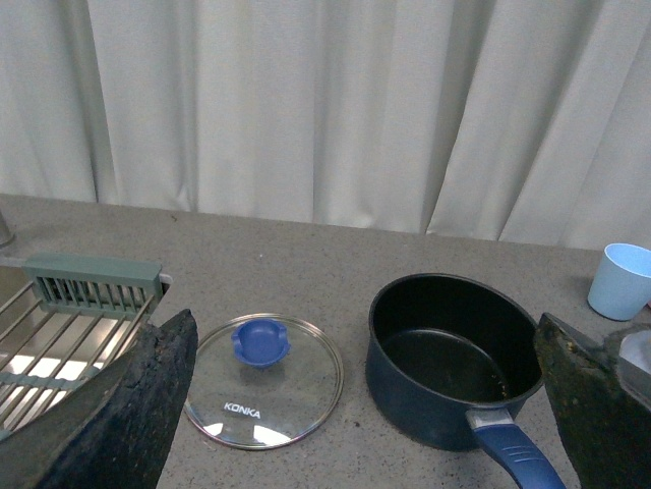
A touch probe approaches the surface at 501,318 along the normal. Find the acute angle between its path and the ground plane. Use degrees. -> 2
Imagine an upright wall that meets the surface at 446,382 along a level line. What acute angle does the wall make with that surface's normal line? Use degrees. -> 3
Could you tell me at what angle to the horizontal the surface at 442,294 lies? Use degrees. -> 89
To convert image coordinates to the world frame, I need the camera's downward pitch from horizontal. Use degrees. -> 32
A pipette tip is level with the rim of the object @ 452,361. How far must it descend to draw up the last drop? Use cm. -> 8
